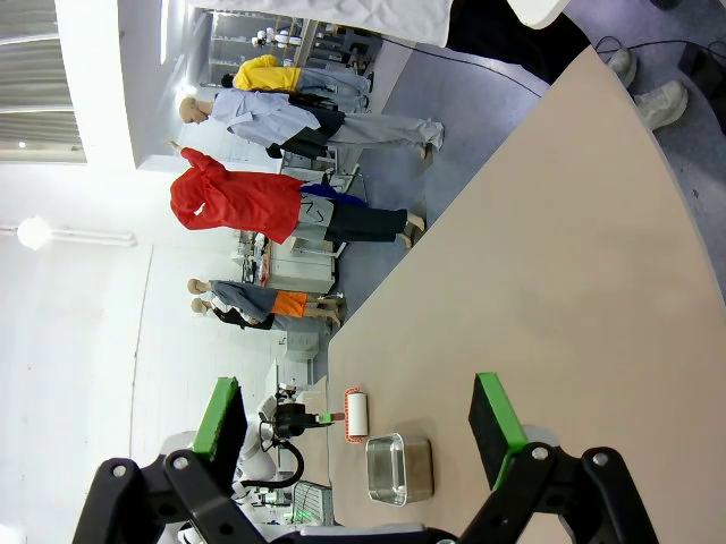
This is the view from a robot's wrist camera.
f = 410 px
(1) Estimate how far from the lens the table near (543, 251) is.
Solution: 45.4 centimeters.
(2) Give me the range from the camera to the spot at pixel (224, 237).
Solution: 535.5 centimeters.
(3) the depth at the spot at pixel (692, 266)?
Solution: 26.6 centimeters.
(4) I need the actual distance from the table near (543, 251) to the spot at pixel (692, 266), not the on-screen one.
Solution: 20.0 centimeters.
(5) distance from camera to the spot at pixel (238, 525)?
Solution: 7.2 centimeters.
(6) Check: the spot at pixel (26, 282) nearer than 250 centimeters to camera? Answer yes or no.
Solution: No.
